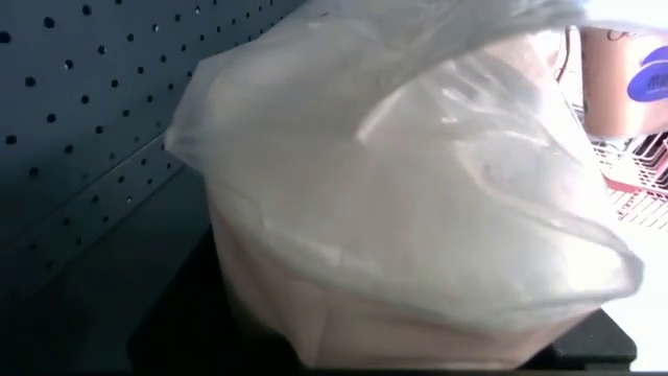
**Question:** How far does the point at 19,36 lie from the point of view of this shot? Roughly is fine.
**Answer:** About 8 in

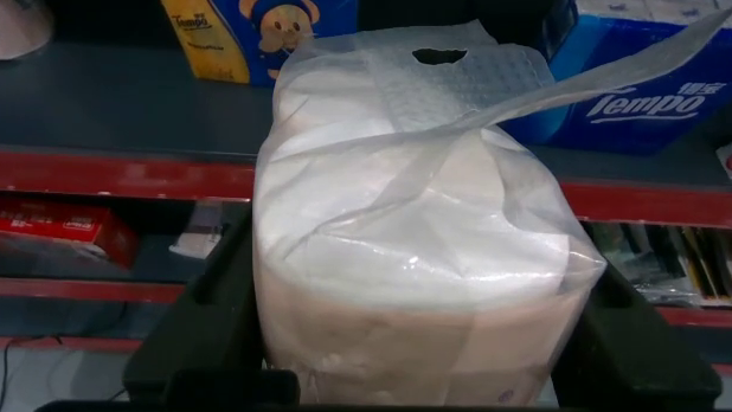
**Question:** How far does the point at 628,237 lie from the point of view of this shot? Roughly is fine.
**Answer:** About 31 in

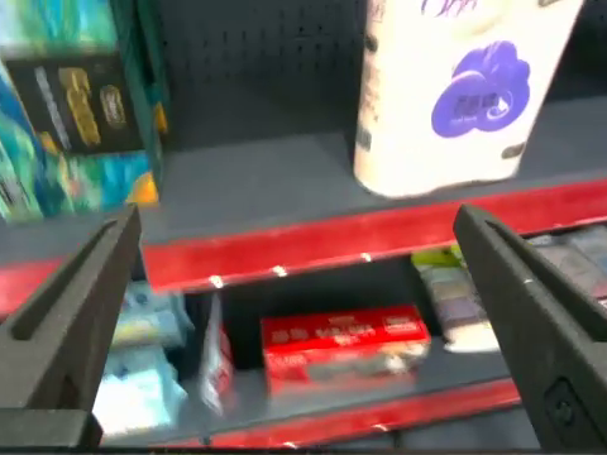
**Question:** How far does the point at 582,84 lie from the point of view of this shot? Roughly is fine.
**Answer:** About 22 in

